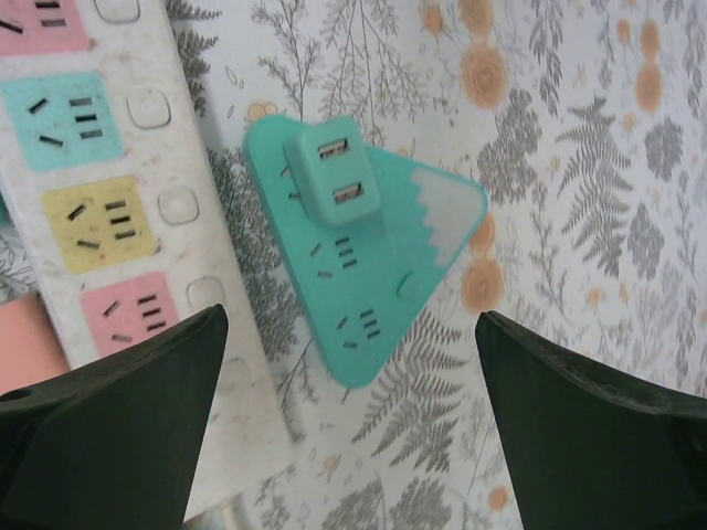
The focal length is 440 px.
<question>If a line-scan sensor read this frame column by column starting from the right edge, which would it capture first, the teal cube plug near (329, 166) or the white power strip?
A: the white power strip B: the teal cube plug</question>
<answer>B</answer>
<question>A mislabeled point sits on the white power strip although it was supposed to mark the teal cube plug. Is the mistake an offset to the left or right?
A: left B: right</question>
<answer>A</answer>
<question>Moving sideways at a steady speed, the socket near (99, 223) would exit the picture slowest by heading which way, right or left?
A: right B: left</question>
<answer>A</answer>
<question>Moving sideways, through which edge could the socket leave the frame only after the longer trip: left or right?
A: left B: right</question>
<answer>B</answer>
